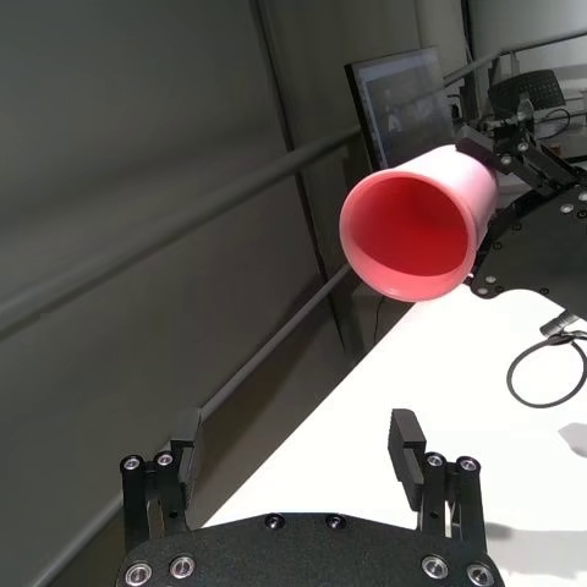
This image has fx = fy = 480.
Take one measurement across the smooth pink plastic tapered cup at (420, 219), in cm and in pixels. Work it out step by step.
True span ≈ 6.6 cm
Edge pixels: (399, 165), (449, 291)
Span in the image = √((449 - 399)² + (291 - 165)²) = 136 px
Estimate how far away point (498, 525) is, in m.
0.416
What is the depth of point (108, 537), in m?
0.965
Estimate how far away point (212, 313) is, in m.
1.187
